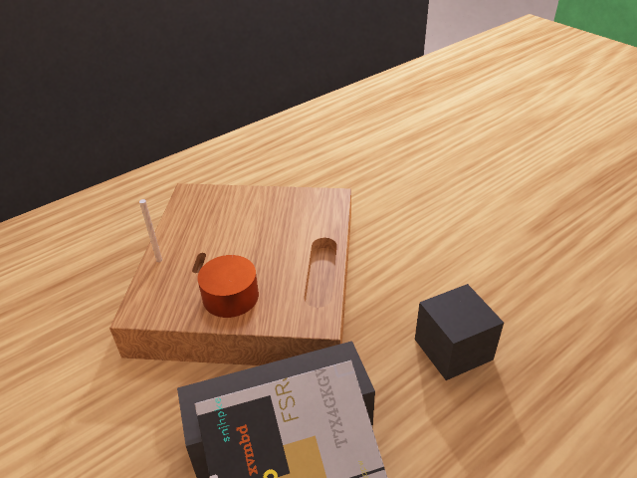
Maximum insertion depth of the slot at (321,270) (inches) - 0.5 inches
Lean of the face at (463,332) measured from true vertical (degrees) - 89°
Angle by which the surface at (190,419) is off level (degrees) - 0°
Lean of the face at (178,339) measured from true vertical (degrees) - 0°
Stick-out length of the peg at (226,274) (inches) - 1.0 inches
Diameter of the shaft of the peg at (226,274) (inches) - 1.9 inches
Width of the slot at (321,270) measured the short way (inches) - 0.9 inches
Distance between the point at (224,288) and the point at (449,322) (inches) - 7.0 inches
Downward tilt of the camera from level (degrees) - 41°
